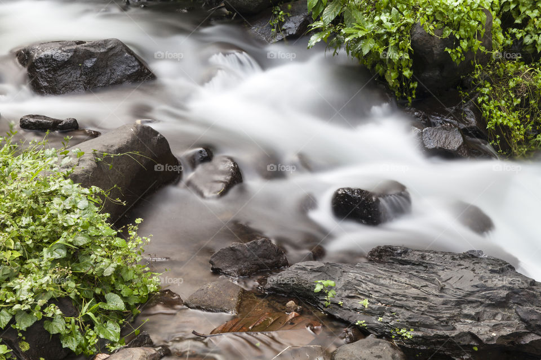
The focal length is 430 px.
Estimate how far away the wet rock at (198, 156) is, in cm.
557.4
